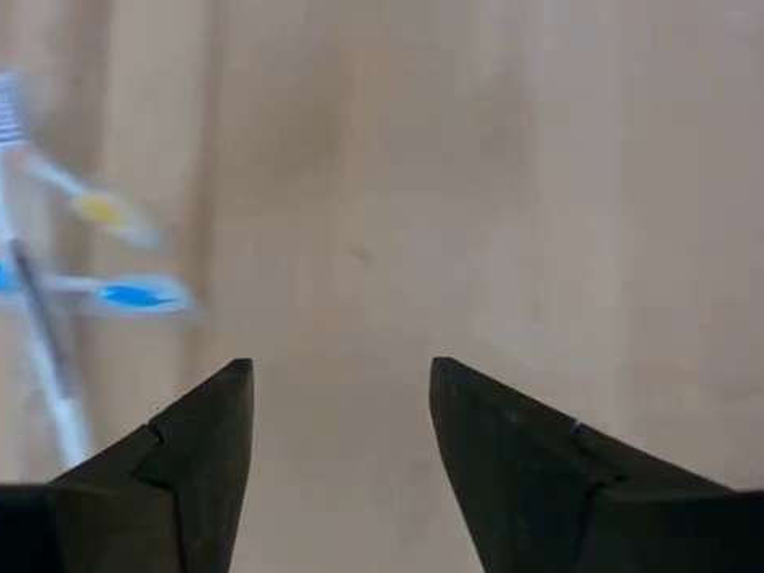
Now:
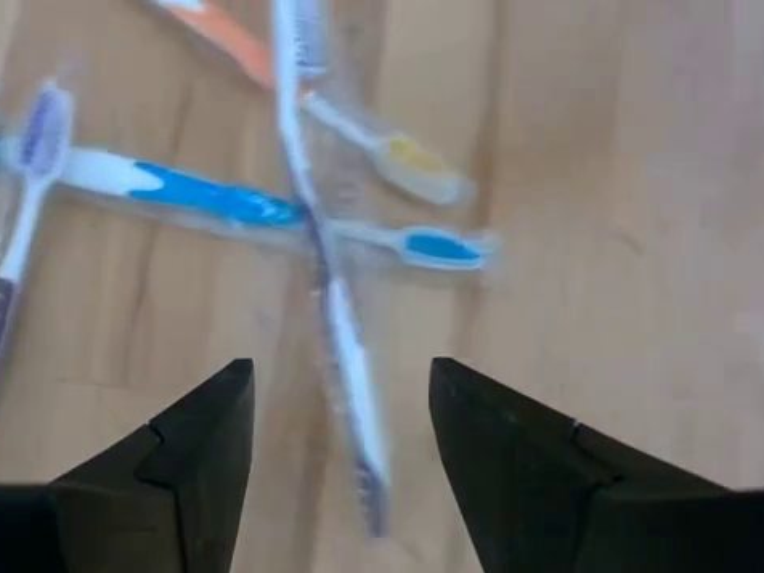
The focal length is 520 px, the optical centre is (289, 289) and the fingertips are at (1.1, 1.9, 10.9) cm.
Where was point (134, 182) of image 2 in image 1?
out of view
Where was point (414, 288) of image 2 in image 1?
[140, 333]
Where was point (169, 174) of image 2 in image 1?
out of view
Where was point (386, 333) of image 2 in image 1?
[114, 380]
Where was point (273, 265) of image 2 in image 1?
[17, 327]
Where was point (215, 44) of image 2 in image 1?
out of view
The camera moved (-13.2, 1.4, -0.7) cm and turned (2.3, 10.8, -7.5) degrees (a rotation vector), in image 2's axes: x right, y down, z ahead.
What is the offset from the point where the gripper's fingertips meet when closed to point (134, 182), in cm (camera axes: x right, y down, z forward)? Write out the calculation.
Same point in image 1: out of view, so can't triangulate
Depth by eye ~ 17.2 cm
Right of the camera = (x - centre x) * depth / focal length = (134 - 289) * 17.2 / 520 = -5.1 cm
Down from the camera = (y - centre y) * depth / focal length = (182 - 289) * 17.2 / 520 = -3.5 cm
Offset = (right, down, depth) - fingertips = (-5.1, -3.5, 17.2) - (1.1, 1.9, 10.9) = (-6.2, -5.4, 6.3) cm
Between the fingers? no
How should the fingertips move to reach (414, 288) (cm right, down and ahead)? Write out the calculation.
Same point in image 1: (140, 333)
Lens distortion: small
Corrected for the turn = (140, 333) rotated by (-2.3, -10.8, 7.5) degrees = (19, 330)
Parallax in x = 19 - 414 = -395 px
Pixels from centre = 19 - 289 = -270 px
Depth = (focal length * move right - pixels from centre * move ahead) / parallax = (520 * (-13.2) - (-270) * (-0.7)) / (-395) = (-6864 - 189) / (-395) = -7053 / (-395) = 17.9 cm
Right of the camera = (x - centre x) * depth / focal length = (414 - 289) * 17.9 / 520 = 4.3 cm
Down from the camera = (y - centre y) * depth / focal length = (288 - 289) * 17.9 / 520 = 0.0 cm
Offset = (right, down, depth) - fingertips = (4.3, 0.0, 17.9) - (1.1, 1.9, 10.9) = (3.2, -1.9, 7.0) cm
Between the fingers? no
